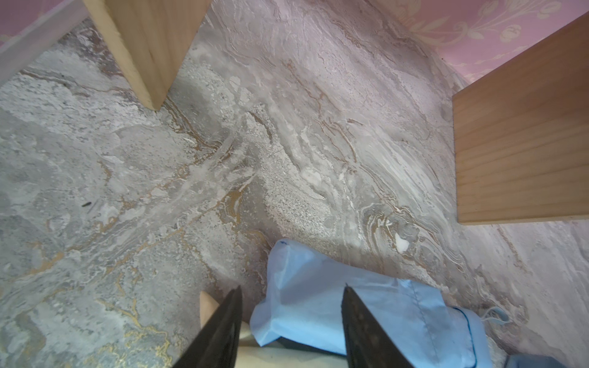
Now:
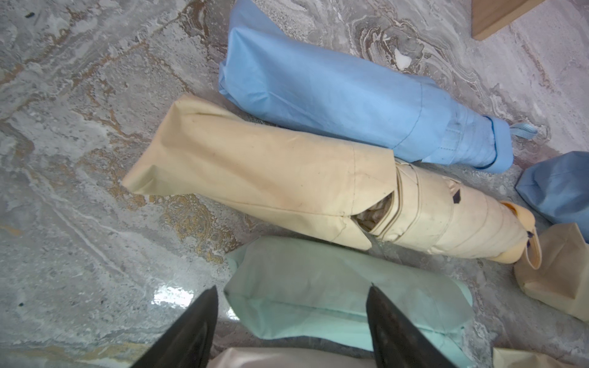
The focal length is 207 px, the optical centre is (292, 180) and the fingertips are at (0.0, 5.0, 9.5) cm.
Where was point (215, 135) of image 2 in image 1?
out of view
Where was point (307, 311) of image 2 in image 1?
out of view
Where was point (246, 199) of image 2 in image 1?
out of view
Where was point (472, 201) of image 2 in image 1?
out of view
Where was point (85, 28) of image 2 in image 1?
[132, 216]
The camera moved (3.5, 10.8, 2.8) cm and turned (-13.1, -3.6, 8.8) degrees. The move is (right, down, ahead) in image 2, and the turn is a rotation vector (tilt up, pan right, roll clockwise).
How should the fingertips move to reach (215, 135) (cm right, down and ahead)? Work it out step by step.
Same point in image 1: out of view, so can't triangulate
Estimated depth ≈ 12.1 cm
Right of the camera = (x − centre x) × depth ÷ focal length = (215 − 292) × 12.1 ÷ 207 = -4.5 cm
Down from the camera = (y − centre y) × depth ÷ focal length = (135 − 180) × 12.1 ÷ 207 = -2.6 cm
From the fingertips = (right, down, depth) − fingertips = (-4.5, -2.6, 12.1) − (0.0, 5.0, 9.5) = (-4.5, -7.6, 2.6) cm
Between the fingers? no
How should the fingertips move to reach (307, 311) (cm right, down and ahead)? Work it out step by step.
Same point in image 1: out of view, so can't triangulate
Estimated depth ≈ 11.4 cm
Right of the camera ≈ 0.8 cm
Down from the camera ≈ 6.7 cm
From the fingertips = (right, down, depth) − fingertips = (0.8, 6.7, 11.4) − (0.0, 5.0, 9.5) = (0.8, 1.7, 1.9) cm
Between the fingers? no
